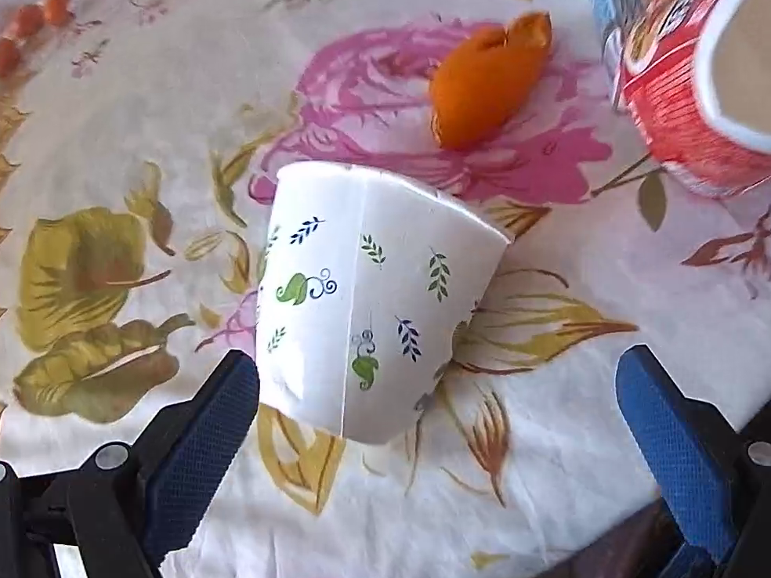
Input: I'd like to know the width of the paper cup near (379, 268).
1: 3.8 inches 2: 2.7 inches
Output: 2: 2.7 inches
Input: Camera distance of the paper cup near (379, 268)?
1: 2.8 inches 2: 5.6 inches
Output: 2: 5.6 inches
